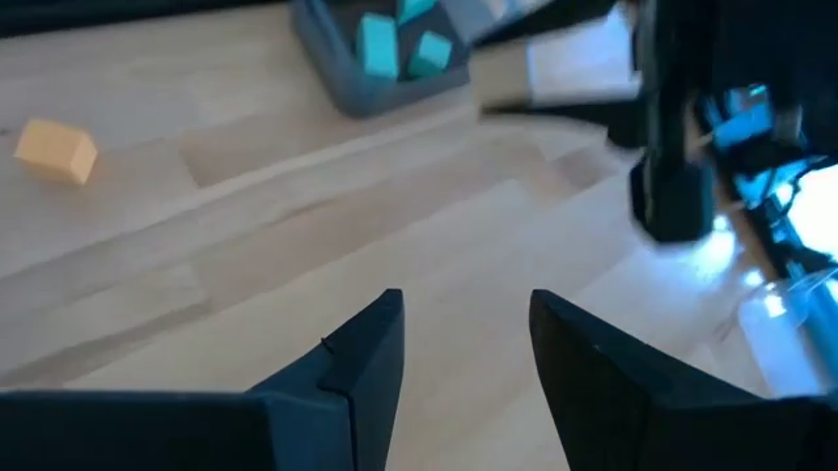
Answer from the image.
Alignment to the grey bin at x=343, y=80, two components please: lateral and vertical.
Answer: In the wrist camera view, aligning the jaws with the grey bin at x=343, y=80 takes a move of 0.078 metres to the left and 0.061 metres up.
How far forward of the tool tip is the grey bin at x=343, y=80, along the tool axis?
Answer: Measured along the approach axis, the fingertips are short of the grey bin at x=343, y=80 by 0.284 metres.
